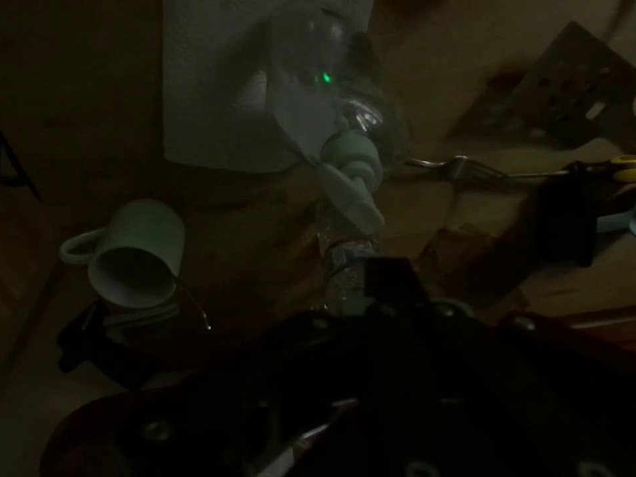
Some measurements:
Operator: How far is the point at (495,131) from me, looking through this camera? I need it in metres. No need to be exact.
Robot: 0.50
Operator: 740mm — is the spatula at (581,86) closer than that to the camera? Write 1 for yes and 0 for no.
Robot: 1
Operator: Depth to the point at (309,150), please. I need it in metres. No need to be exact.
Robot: 0.28
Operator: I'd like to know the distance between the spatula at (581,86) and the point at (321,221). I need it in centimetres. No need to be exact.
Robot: 28
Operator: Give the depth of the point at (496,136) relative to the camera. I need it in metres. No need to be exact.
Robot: 0.51
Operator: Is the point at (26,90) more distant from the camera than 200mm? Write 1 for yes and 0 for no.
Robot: 1
